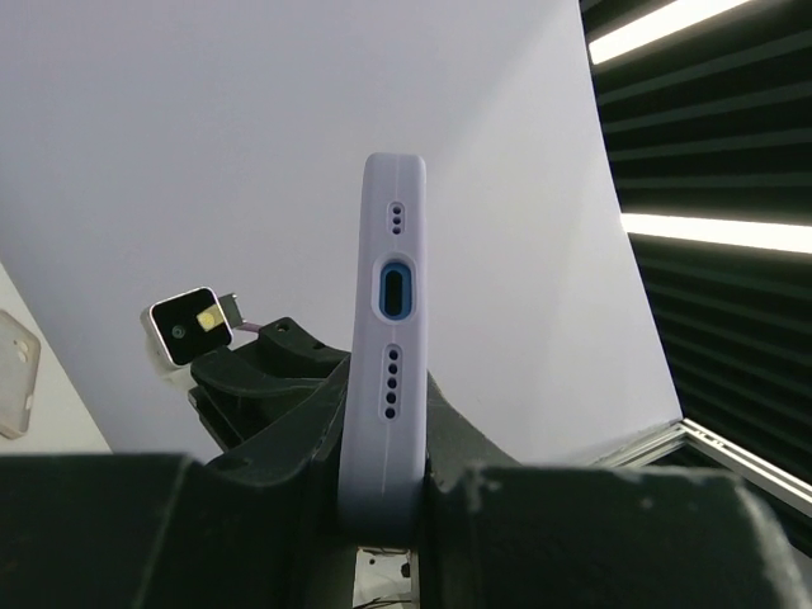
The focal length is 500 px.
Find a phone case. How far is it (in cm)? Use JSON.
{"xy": [382, 470], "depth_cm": 7.8}
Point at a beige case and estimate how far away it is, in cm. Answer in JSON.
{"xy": [20, 364], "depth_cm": 58.1}
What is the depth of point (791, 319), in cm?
205.4
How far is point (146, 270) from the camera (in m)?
0.725
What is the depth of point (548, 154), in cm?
85.4
